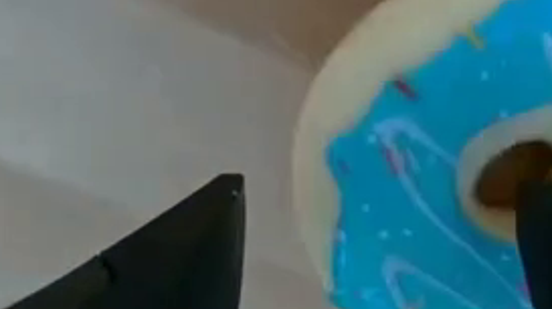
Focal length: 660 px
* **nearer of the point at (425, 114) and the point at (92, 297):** The point at (92, 297).
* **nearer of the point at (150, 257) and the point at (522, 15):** The point at (150, 257).
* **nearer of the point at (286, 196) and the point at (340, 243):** The point at (340, 243).
